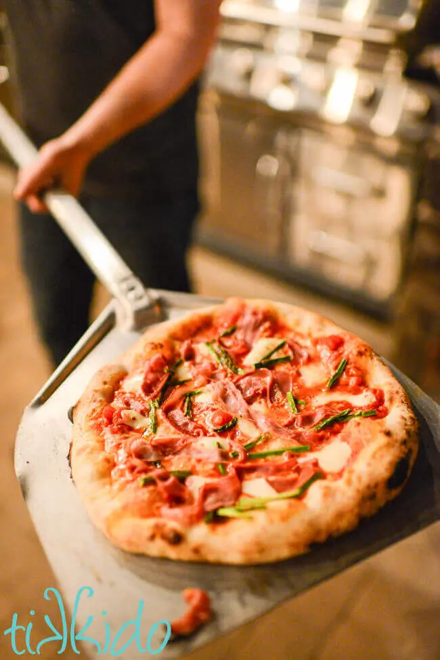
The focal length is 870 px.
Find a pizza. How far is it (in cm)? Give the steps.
Position in the image: (241, 436)
Endpoints: (73, 461), (411, 412)
Size in the image = √((411 − 73)² + (461 − 412)²) = 342 px
Real size ≈ 30.2 cm
Distance = focal length × real size ÷ size in the image = 870 × 30.2 ÷ 342 = 76.8 cm
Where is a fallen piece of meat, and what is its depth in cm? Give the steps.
Position in the image: (193, 612)
Endpoints: (181, 636), (204, 591)
Size in the image = √((204 − 181)² + (636 − 591)²) = 51 px
Real size ≈ 3.9 cm
Distance = focal length × real size ÷ size in the image = 870 × 3.9 ÷ 51 = 66.5 cm
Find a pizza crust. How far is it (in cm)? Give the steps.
Position in the image: (277, 517)
Endpoints: (74, 479), (415, 452)
Size in the image = √((415 − 74)² + (479 − 452)²) = 342 px
Real size ≈ 28.3 cm
Distance = focal length × real size ÷ size in the image = 870 × 28.3 ÷ 342 = 72.0 cm
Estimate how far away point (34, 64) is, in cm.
104.7
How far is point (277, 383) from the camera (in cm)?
82.8
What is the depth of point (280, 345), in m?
0.867
